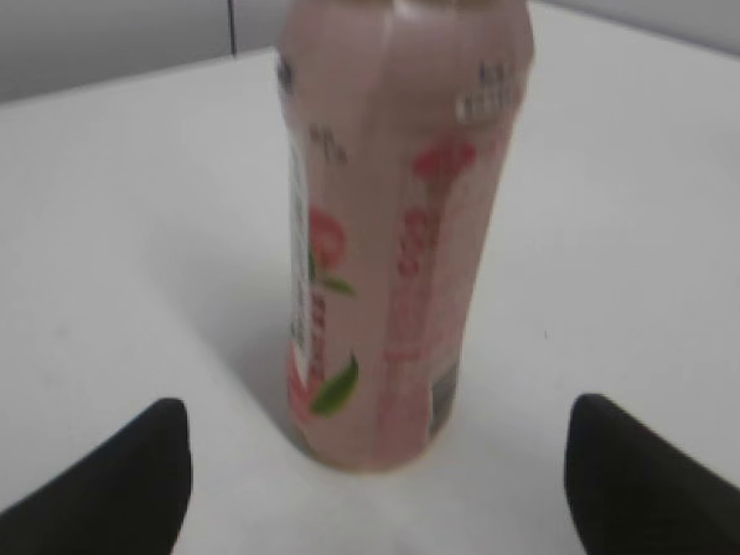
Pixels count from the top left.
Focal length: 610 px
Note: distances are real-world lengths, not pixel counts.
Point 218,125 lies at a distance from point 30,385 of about 24 cm.
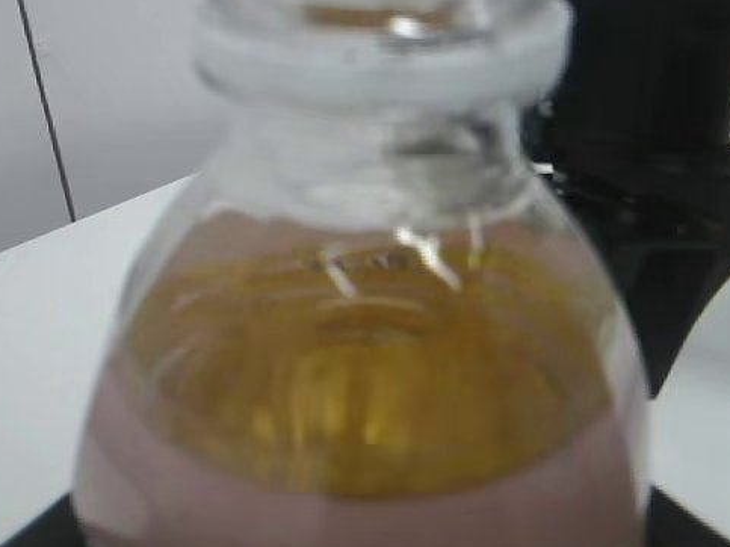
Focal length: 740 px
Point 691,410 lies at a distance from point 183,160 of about 43 cm.
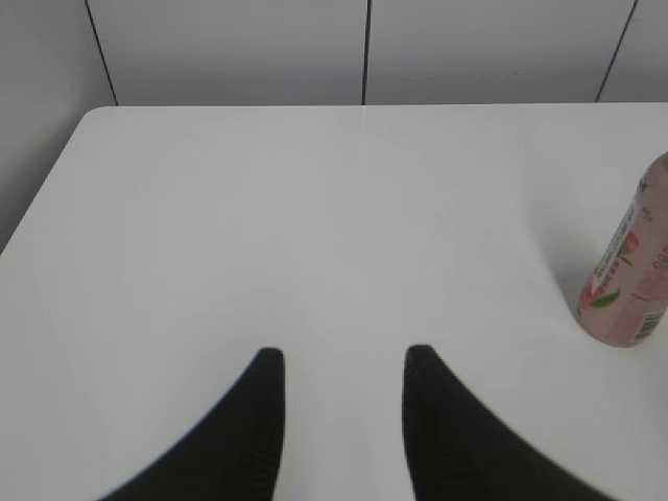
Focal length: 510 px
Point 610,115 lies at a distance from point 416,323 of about 46 cm.
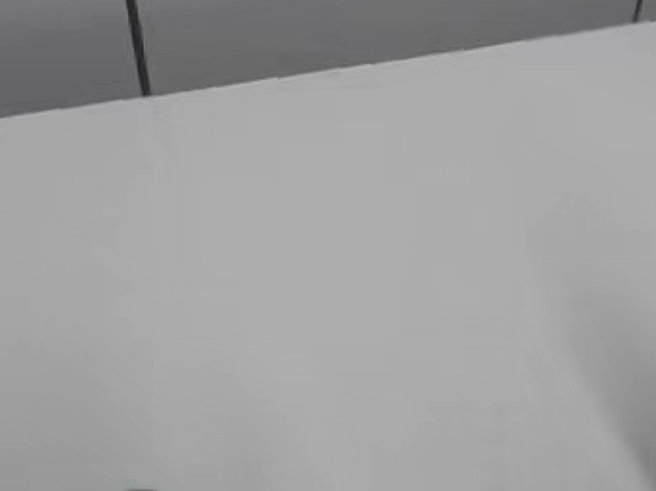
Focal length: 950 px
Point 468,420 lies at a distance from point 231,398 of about 10 cm.
